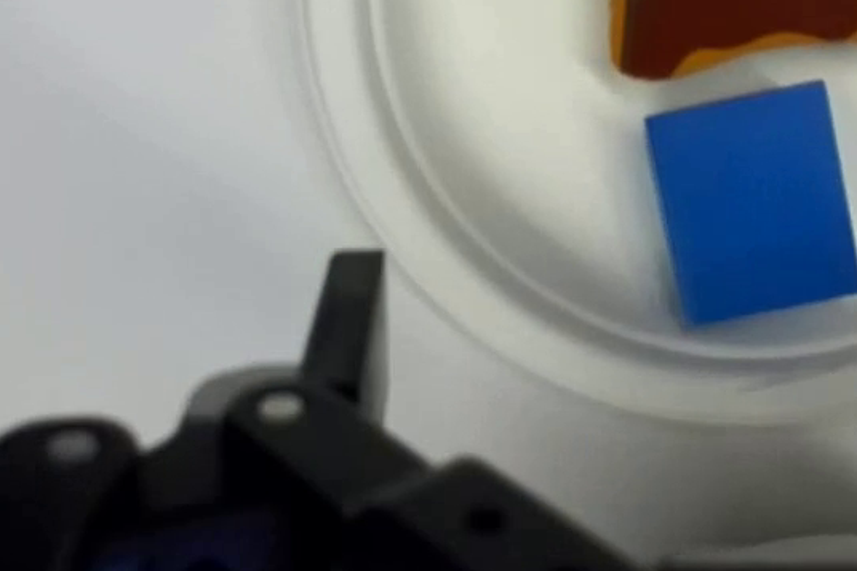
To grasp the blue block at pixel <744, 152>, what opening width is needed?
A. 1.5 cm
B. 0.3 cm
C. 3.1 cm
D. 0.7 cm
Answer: C
